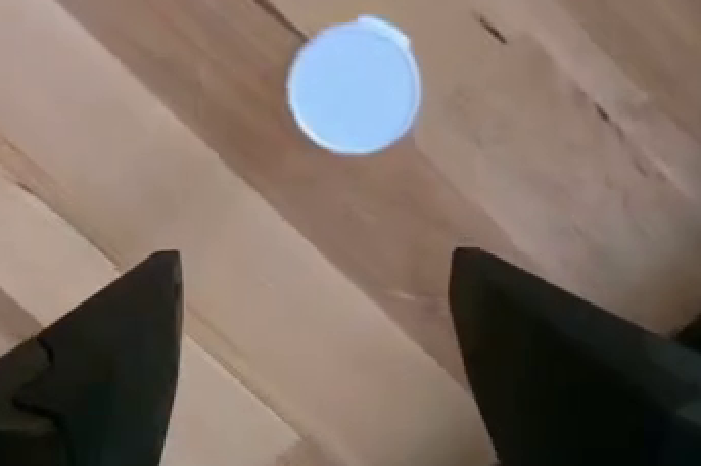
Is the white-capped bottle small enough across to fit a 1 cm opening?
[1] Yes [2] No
2
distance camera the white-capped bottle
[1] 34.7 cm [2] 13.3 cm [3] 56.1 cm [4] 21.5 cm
2
